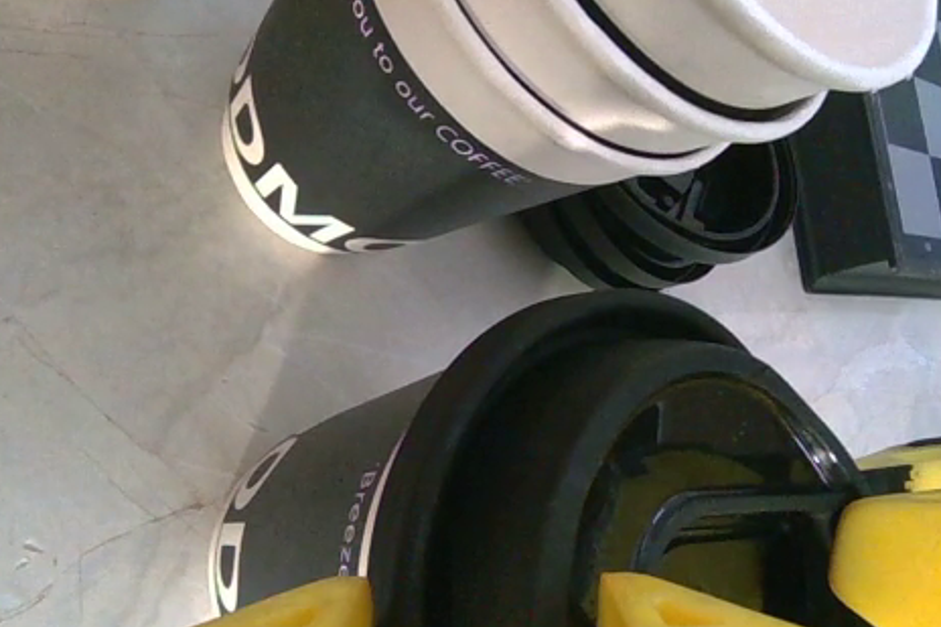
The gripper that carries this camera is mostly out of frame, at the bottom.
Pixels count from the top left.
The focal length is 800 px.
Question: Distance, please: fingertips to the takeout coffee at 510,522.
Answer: roughly 1 cm

